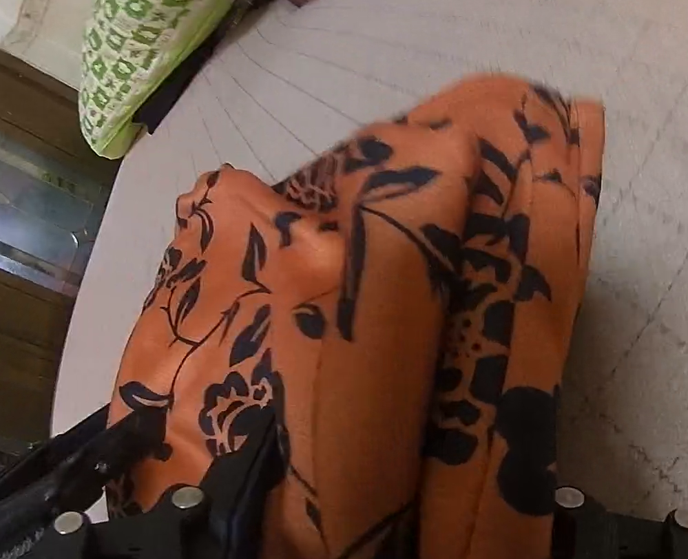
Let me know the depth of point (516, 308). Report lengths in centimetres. About 8.2 cm
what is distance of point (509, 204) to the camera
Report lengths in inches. About 3.7 in
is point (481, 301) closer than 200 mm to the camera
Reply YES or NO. YES
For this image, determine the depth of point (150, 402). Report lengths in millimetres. About 166 mm
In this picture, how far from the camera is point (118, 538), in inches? About 2.7 in
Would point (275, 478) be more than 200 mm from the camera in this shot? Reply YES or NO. NO
